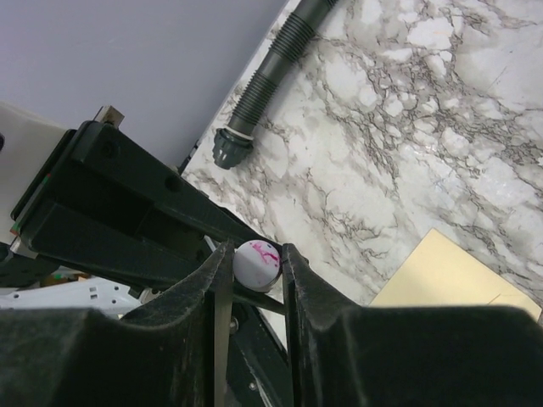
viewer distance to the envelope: 15 inches
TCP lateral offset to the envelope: right by 8 inches
